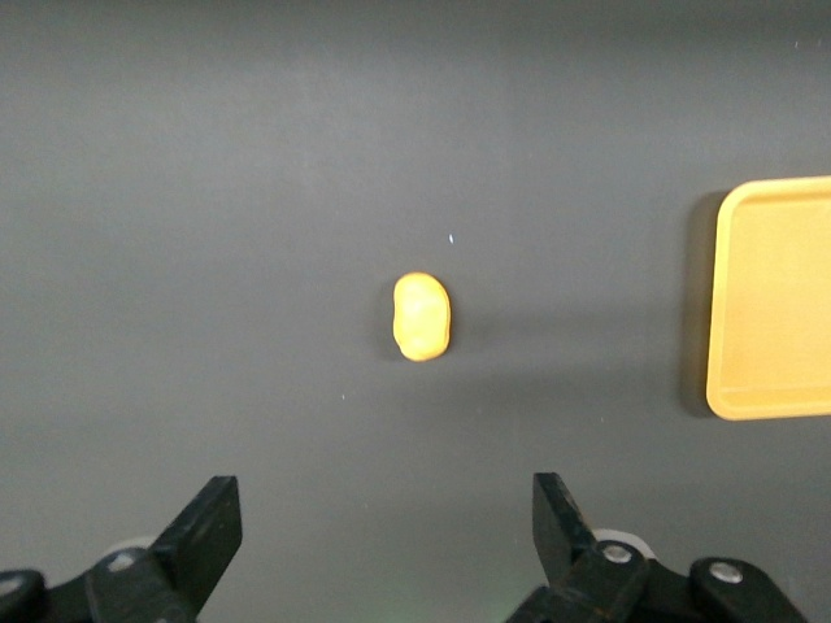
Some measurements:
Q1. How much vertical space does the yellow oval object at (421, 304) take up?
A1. 4.4cm

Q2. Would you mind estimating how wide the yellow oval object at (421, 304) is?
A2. 5.6cm

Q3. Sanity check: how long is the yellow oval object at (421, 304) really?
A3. 9.2cm

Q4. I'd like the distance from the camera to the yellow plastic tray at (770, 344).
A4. 55.8cm

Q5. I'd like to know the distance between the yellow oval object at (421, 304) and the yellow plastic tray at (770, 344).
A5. 39.7cm

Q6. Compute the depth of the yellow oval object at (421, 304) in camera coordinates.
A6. 50.6cm

